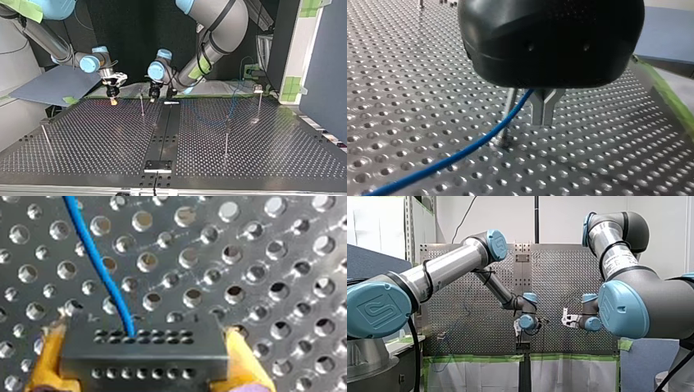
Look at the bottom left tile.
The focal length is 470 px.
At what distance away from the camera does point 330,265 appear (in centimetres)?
22.2

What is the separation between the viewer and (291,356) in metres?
0.24

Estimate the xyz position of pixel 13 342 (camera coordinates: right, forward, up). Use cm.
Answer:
(-8.4, 24.0, -2.6)

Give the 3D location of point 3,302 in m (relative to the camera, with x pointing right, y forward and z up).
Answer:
(-0.086, 0.232, -0.004)

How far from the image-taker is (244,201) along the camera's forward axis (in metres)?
0.21

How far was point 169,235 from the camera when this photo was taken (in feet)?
0.72

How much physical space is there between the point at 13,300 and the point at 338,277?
0.16m

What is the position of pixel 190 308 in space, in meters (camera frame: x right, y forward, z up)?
(0.008, 0.230, -0.007)

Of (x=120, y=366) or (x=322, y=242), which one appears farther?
(x=322, y=242)

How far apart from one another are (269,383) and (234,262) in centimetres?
11.1

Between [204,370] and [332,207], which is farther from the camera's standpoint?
[332,207]

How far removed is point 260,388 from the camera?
11.5 cm

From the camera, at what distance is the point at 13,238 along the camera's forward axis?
22.0cm

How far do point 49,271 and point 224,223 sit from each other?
0.09 metres

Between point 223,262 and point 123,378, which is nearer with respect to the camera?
point 123,378

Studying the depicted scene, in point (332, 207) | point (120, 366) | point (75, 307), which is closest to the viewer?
point (120, 366)

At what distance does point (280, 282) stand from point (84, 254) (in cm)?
9.4

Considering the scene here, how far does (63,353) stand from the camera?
0.12 metres

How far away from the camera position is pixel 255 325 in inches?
9.16

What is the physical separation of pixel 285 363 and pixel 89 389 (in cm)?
14.6

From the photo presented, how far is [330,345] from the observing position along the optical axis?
0.23 meters

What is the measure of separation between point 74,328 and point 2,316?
13.0 centimetres

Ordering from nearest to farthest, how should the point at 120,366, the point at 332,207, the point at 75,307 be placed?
1. the point at 120,366
2. the point at 332,207
3. the point at 75,307
